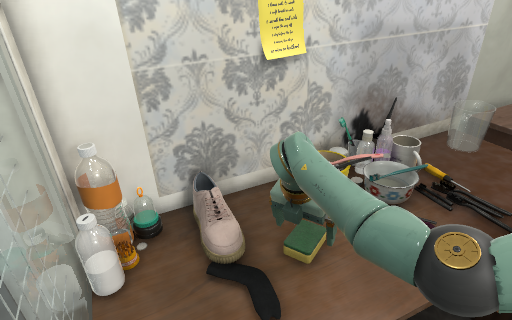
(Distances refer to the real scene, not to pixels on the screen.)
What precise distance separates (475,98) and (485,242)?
1.152 meters

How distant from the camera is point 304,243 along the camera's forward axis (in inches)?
27.35

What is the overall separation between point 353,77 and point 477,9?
50.1 centimetres

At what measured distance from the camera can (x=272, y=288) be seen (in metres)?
0.625

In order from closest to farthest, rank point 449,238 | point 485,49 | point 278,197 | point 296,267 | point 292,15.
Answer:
point 449,238, point 278,197, point 296,267, point 292,15, point 485,49

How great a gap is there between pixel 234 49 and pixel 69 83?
13.99 inches

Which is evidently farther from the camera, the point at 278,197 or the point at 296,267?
the point at 296,267

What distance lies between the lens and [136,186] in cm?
79.6

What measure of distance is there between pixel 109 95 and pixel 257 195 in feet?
1.494

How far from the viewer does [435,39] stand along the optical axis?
1.015 meters

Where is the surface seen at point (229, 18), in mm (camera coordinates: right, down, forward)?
(-59, -315, 720)

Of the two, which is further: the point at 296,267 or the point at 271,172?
the point at 271,172

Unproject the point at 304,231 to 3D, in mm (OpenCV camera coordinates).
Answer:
(109, 161, 728)

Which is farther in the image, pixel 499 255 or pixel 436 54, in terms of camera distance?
pixel 436 54

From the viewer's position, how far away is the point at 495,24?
1.105 m

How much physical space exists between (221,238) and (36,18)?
538 millimetres

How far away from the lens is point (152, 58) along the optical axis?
687mm

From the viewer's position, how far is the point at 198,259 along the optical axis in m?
0.709

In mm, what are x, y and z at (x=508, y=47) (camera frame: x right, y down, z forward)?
(928, -414, 1189)

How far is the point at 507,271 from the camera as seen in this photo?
0.959 feet

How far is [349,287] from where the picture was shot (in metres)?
0.630

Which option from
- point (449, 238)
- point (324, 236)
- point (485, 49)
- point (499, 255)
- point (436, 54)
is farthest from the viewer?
point (485, 49)

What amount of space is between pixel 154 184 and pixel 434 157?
88.2 cm
